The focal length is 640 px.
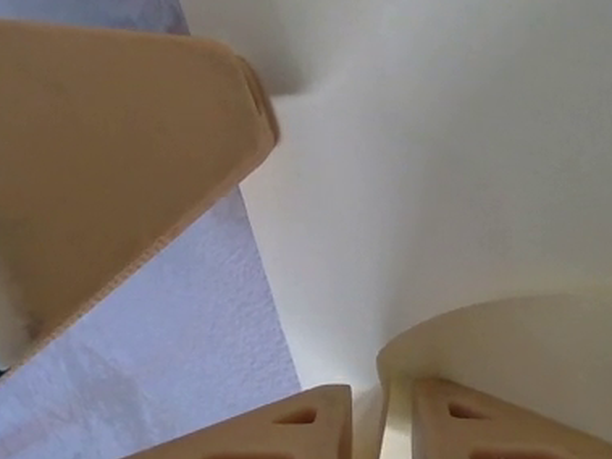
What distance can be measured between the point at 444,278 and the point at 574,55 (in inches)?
1.35

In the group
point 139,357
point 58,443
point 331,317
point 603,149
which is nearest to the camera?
point 603,149

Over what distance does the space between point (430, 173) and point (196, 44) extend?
0.032m

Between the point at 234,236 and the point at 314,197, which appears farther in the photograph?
the point at 234,236

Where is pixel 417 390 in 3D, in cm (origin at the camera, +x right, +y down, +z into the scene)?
(1.6, 2.2, 8.9)

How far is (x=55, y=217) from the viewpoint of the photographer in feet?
0.216

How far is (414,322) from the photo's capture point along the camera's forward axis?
0.089 metres

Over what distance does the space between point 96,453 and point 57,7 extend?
0.640ft

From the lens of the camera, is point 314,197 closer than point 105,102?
No

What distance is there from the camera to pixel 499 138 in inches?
2.59

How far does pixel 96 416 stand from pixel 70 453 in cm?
8.1

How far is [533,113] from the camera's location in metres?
0.061

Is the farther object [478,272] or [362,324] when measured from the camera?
[362,324]

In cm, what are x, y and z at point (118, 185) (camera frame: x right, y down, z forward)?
(-2.0, -0.5, 7.0)

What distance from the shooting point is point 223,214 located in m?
0.118

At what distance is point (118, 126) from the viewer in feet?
0.230

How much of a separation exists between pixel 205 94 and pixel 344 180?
0.022 meters

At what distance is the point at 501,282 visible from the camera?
0.241ft

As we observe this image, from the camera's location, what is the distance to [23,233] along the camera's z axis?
2.52 inches

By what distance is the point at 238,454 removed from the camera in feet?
0.246

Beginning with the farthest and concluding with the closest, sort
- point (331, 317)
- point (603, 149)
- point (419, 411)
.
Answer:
point (331, 317), point (419, 411), point (603, 149)

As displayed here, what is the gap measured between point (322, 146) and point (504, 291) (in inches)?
1.27

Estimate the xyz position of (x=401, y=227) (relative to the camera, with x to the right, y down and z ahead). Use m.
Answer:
(0.013, 0.000, 0.083)
